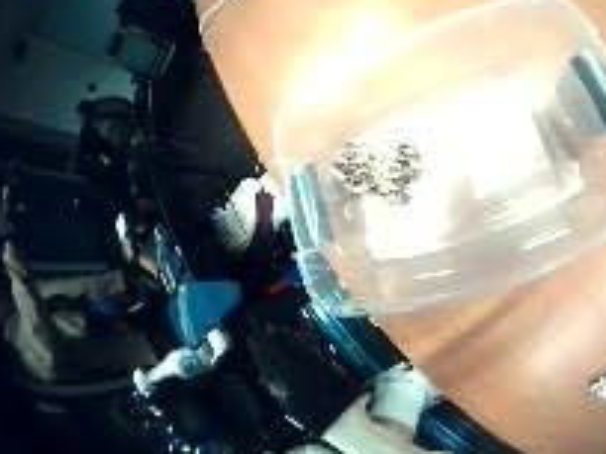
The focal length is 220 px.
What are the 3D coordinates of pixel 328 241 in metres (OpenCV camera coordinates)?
(0.035, 0.022, 0.322)

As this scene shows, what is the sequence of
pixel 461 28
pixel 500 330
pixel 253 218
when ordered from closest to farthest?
pixel 461 28
pixel 500 330
pixel 253 218

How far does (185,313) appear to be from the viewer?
0.64 m

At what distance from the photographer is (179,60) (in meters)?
2.80

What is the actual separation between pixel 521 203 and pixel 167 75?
175.21 inches

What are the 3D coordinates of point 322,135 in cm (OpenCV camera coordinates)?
(2.9, -15.6, 36.0)

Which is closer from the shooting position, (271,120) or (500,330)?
(500,330)

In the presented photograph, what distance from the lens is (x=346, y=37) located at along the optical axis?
16.08 inches

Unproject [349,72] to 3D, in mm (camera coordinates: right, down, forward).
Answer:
(49, -188, 226)

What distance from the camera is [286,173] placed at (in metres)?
0.31

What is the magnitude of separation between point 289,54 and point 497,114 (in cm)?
55.8

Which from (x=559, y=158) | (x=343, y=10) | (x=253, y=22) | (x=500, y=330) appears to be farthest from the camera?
(x=253, y=22)

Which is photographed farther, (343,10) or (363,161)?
(343,10)

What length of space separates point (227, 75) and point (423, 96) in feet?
2.34

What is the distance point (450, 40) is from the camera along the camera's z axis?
0.545 ft

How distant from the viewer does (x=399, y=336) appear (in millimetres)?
411

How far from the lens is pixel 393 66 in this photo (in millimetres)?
218

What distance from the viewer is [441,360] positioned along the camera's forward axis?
363 mm

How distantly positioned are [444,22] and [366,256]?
0.39 m

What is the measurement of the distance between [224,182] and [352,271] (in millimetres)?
1713

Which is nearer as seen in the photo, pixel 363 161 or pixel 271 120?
pixel 363 161

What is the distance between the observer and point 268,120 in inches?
22.24

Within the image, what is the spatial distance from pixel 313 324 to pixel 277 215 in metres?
0.71
